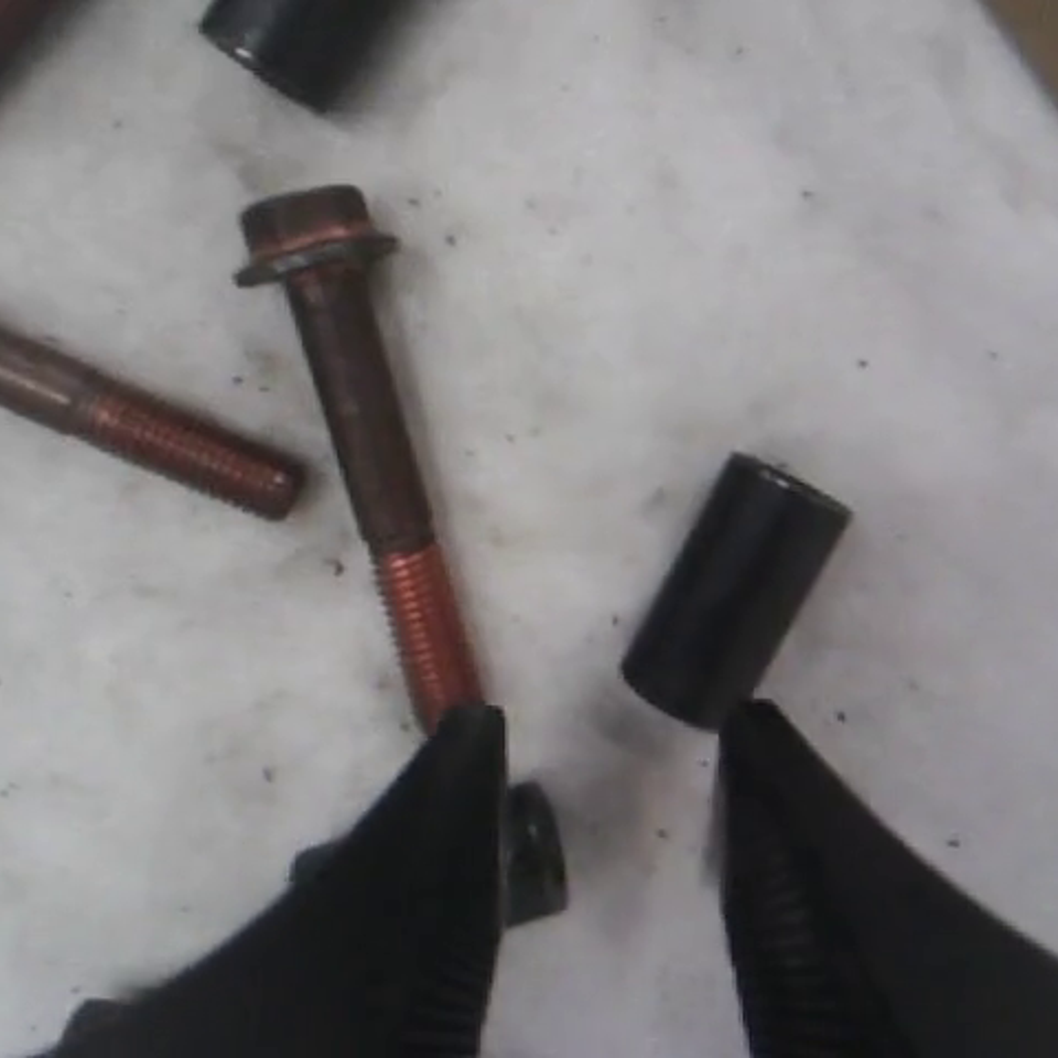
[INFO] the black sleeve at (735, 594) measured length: 1.3in
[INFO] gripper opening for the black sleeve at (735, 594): 0.7in
